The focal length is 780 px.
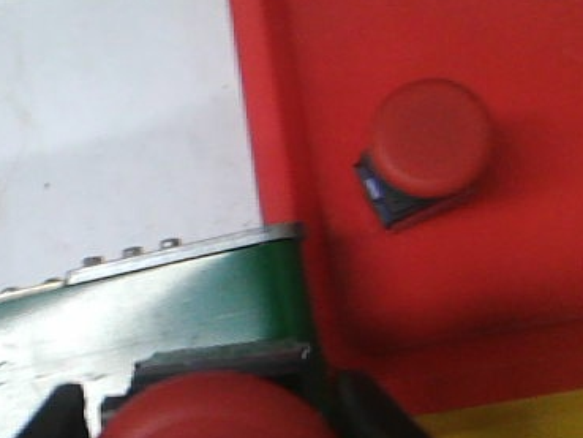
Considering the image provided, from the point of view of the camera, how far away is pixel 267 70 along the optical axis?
1.006 ft

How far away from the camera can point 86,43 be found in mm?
348

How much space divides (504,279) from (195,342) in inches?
5.16

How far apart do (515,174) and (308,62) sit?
96mm

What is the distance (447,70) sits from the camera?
0.33 metres

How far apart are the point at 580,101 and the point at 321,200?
10.9cm

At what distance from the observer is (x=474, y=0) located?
1.109ft

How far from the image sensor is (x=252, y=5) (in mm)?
313

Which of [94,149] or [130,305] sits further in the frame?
[94,149]

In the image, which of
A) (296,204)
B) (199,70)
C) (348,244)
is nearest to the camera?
(296,204)

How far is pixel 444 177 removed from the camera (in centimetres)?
24.7

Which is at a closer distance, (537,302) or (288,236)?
(288,236)

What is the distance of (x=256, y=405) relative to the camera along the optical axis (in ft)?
0.30

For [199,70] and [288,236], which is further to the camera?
[199,70]

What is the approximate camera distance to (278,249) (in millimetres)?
254

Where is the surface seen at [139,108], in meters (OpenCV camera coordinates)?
(-0.067, -0.049, 0.341)

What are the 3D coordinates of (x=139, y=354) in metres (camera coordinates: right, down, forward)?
(-0.049, 0.044, 0.249)

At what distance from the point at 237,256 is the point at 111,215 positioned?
10.1 centimetres

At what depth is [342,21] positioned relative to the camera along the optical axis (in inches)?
13.38

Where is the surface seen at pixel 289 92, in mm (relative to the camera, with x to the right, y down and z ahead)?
(-1, -52, 321)

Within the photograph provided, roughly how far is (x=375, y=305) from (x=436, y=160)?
84 mm

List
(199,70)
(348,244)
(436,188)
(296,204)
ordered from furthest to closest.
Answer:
(199,70) > (348,244) > (296,204) > (436,188)

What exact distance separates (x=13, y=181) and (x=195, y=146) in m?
0.08
